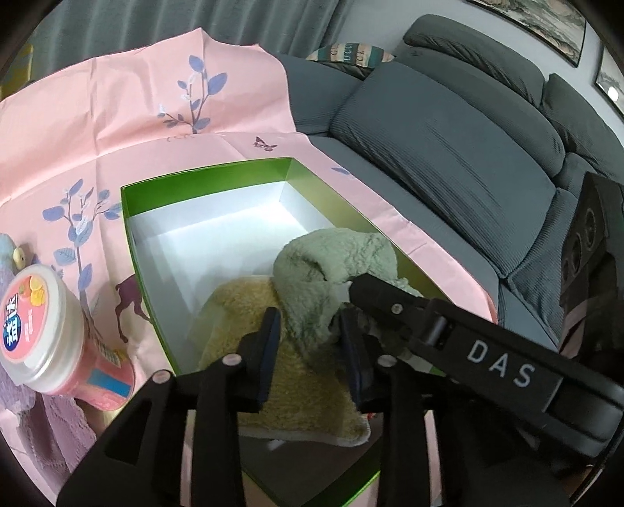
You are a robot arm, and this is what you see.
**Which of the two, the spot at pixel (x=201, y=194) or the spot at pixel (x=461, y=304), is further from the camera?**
The spot at pixel (x=461, y=304)

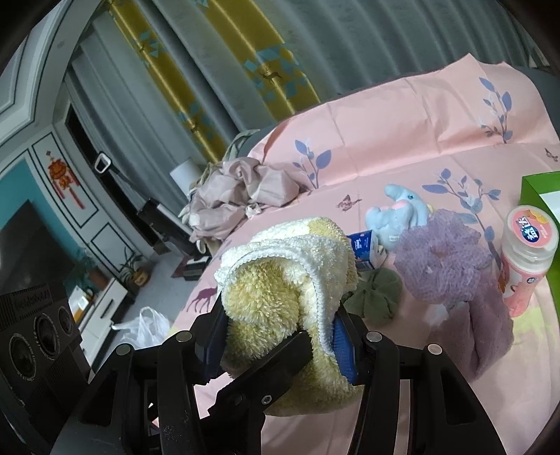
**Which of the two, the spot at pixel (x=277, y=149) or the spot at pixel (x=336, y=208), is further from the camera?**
The spot at pixel (x=277, y=149)

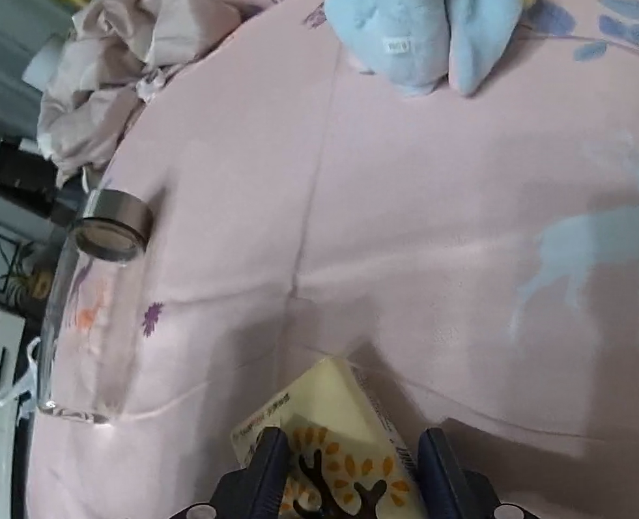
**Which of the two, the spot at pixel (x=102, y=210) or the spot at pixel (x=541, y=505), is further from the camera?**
The spot at pixel (x=102, y=210)

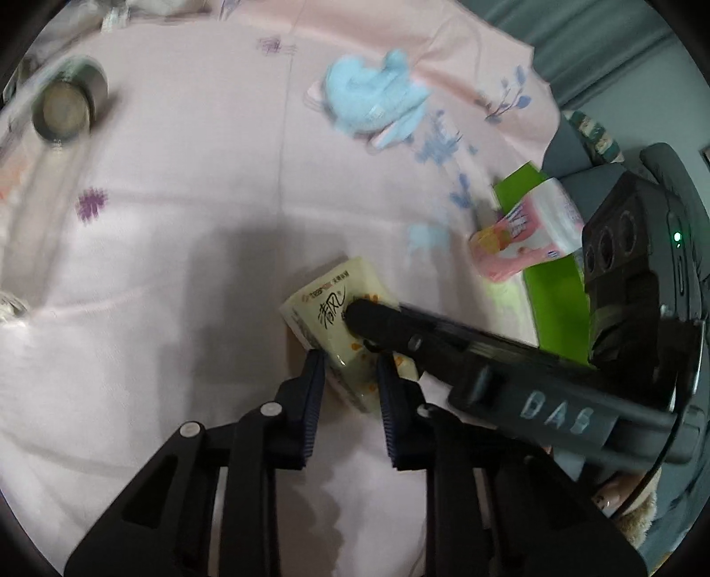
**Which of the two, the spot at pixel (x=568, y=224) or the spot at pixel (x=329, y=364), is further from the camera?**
The spot at pixel (x=568, y=224)

